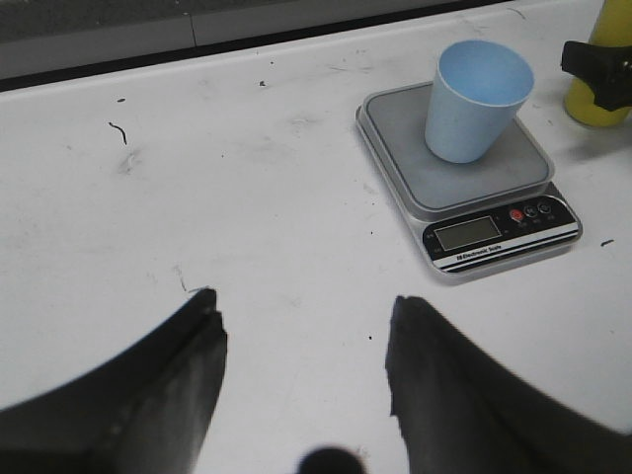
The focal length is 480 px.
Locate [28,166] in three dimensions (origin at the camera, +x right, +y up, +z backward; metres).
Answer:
(-0.267, 0.045, -0.453)

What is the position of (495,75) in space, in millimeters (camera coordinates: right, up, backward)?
(148, 116, -404)

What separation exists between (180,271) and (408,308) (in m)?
0.32

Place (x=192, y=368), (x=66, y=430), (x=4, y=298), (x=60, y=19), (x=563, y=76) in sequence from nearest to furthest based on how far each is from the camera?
1. (x=66, y=430)
2. (x=192, y=368)
3. (x=4, y=298)
4. (x=60, y=19)
5. (x=563, y=76)

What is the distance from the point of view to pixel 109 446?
61 millimetres

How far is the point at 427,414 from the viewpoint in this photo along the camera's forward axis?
95 millimetres

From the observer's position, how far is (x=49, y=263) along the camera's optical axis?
0.40 meters

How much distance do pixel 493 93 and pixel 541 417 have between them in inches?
15.07

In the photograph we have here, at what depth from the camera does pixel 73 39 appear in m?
0.49

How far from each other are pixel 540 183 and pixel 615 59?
120 millimetres

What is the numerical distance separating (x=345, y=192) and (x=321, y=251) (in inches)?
2.69

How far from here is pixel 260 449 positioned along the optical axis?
333 millimetres

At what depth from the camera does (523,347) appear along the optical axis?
1.258ft

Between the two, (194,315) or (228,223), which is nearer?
(194,315)

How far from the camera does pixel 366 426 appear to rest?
1.132 feet

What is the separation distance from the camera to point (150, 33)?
51.3 cm

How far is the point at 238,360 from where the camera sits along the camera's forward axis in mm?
365

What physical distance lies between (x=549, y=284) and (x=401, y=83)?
26.4cm

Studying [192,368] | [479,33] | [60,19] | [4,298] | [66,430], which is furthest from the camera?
[479,33]

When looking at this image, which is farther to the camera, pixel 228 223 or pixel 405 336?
pixel 228 223

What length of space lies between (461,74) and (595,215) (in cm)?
18.8

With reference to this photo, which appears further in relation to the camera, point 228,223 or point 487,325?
point 228,223

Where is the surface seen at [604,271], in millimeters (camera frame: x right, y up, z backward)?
(250, -49, -425)
